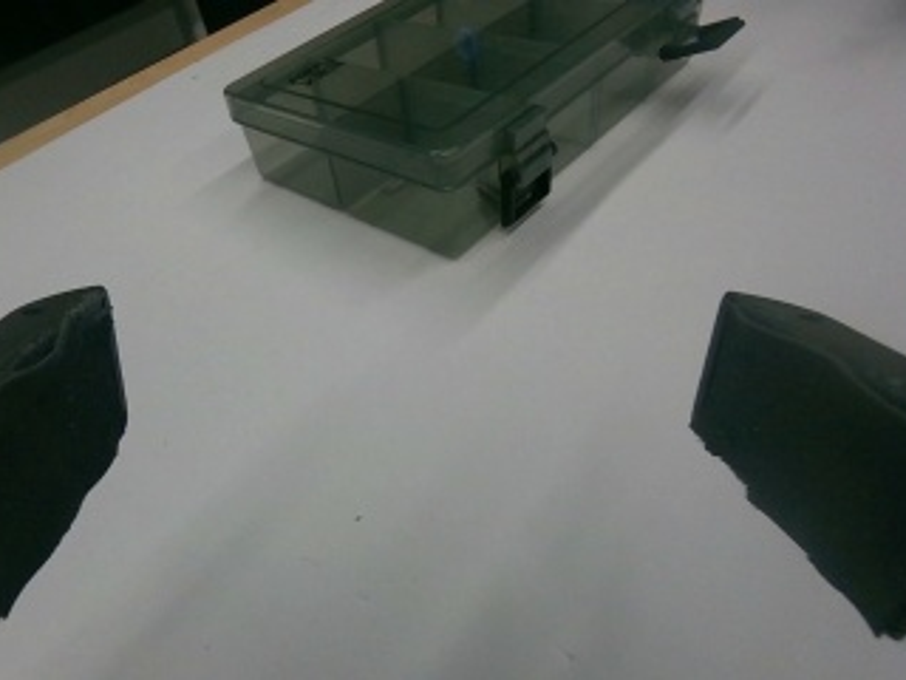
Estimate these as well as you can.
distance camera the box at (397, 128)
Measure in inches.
8.9in or so.
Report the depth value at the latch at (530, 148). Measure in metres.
Around 0.224m.
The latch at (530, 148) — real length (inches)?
around 1.6in
